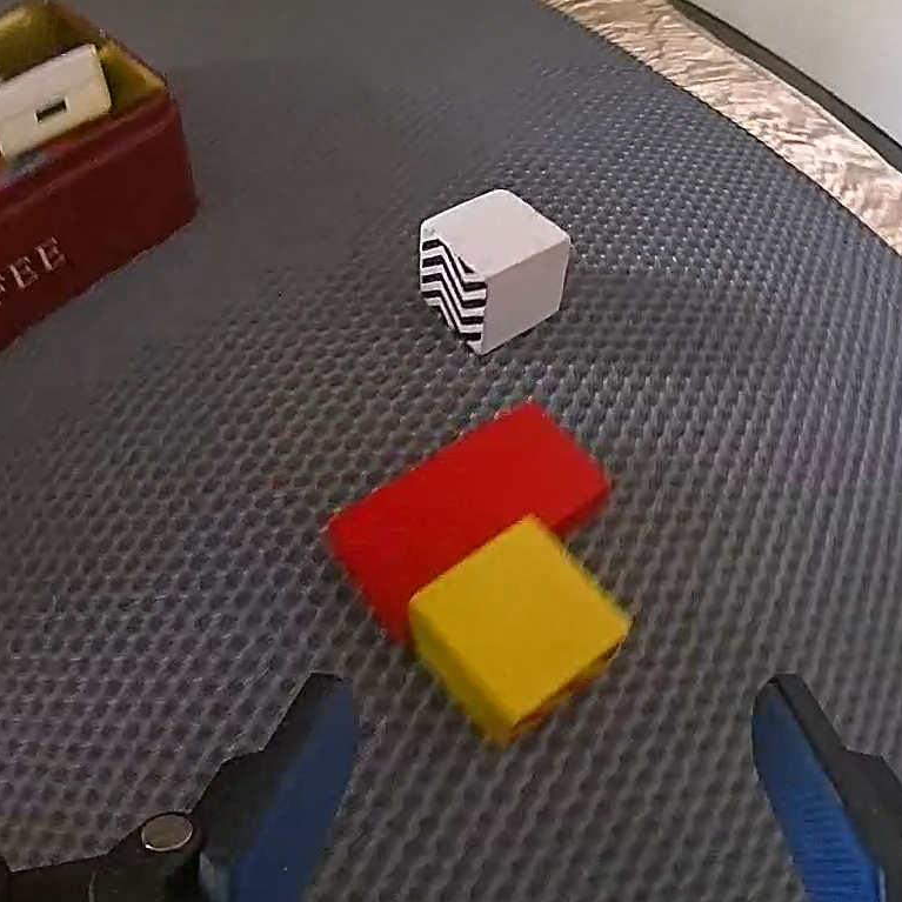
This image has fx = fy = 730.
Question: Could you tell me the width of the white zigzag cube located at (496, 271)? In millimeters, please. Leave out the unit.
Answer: 46

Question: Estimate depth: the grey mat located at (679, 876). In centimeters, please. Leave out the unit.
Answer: 14.8

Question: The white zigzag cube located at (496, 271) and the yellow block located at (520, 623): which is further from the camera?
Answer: white zigzag cube

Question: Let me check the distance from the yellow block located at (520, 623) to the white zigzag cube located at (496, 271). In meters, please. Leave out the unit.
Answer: 0.100

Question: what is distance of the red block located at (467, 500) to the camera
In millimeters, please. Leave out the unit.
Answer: 167

